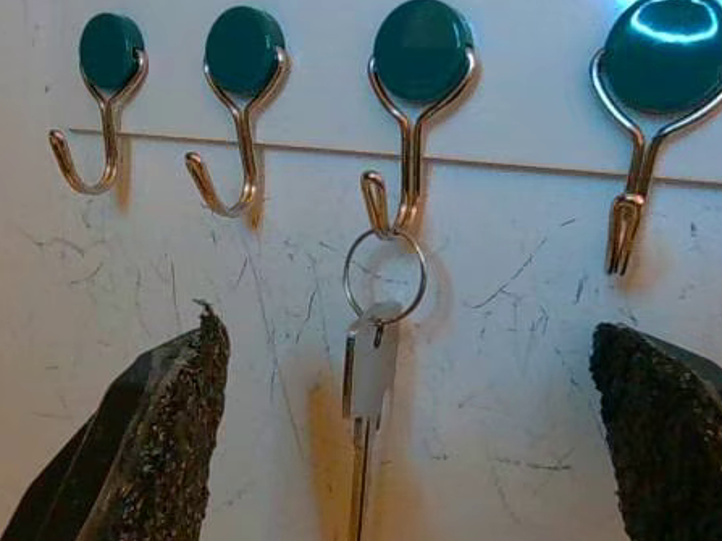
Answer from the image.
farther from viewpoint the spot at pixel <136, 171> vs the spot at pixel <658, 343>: The spot at pixel <136, 171>
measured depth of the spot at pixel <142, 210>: 16.6 cm
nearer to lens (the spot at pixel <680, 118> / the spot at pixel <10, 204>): The spot at pixel <680, 118>
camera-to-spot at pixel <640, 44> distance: 10.2 cm
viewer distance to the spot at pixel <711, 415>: 7.8 cm
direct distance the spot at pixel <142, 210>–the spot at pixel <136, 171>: 1.0 cm
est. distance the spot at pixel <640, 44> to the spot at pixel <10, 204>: 17.1 cm
